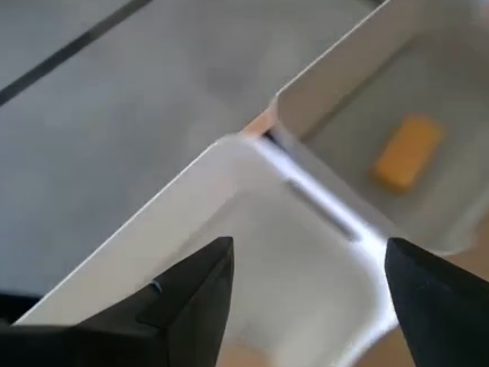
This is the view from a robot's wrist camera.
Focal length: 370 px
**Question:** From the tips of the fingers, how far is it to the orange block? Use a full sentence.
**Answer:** The distance from the fingertips to the orange block is 7.8 inches.

